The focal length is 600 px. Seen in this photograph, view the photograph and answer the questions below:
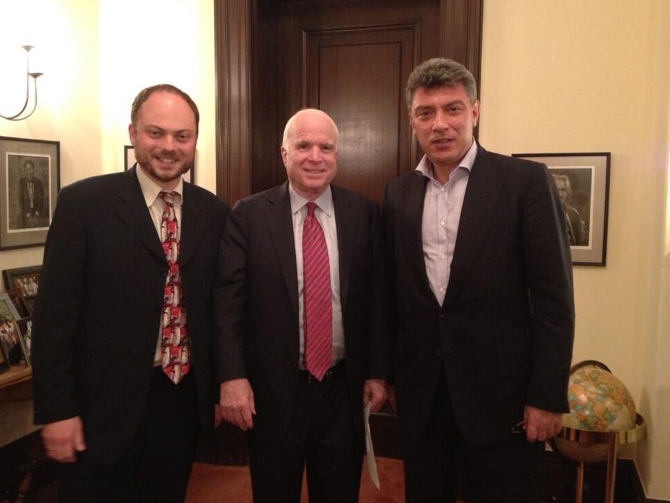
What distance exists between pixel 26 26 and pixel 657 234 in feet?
9.35

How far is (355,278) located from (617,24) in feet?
5.49

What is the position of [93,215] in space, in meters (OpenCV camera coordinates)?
(-0.65, -0.10, 1.60)

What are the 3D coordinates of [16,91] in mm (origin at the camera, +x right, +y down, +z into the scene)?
(-1441, -724, 2692)

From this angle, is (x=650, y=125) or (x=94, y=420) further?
(x=650, y=125)

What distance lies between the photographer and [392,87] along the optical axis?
307 cm

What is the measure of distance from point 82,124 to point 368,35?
5.07 ft

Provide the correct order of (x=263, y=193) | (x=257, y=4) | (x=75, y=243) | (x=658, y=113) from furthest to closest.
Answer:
1. (x=257, y=4)
2. (x=658, y=113)
3. (x=263, y=193)
4. (x=75, y=243)

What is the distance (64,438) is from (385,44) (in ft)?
7.73

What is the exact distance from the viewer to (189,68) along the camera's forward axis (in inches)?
120

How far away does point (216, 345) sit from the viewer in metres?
1.72

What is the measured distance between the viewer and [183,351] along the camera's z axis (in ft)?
5.57

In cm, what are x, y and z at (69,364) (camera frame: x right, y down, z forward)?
(-70, 30, 157)

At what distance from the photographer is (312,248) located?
179cm

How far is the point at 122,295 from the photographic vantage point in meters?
1.60

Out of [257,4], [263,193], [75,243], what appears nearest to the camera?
[75,243]

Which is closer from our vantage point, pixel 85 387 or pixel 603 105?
pixel 85 387

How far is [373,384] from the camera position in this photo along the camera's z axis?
1.85 m

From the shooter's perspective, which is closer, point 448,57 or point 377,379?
point 377,379

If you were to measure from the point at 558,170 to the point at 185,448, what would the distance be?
6.18 feet

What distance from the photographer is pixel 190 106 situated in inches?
68.0

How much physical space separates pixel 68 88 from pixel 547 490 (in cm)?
296

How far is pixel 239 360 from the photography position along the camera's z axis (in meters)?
1.72
